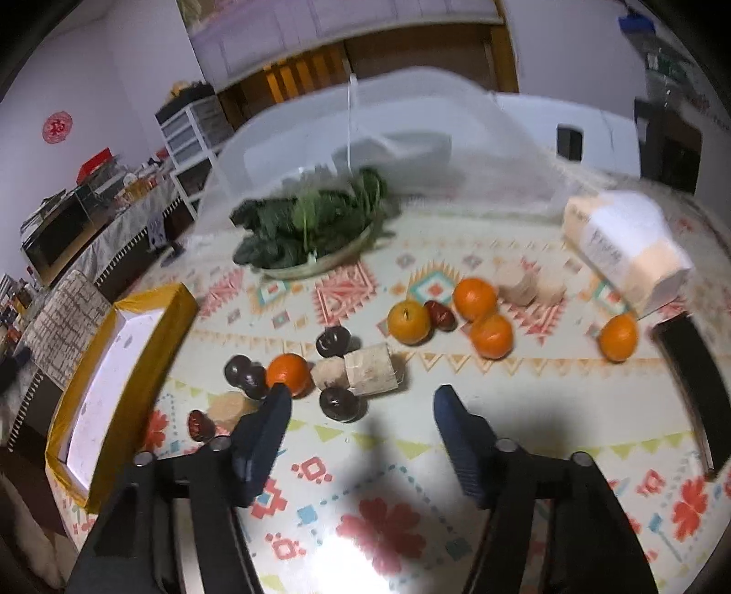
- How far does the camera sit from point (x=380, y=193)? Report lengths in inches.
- 12.7 inches
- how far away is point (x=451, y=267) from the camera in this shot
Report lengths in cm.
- 27.1 centimeters
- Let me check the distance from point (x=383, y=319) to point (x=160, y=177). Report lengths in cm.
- 176.6 centimeters
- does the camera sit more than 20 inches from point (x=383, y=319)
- no
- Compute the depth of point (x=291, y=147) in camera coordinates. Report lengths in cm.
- 43.5 centimeters
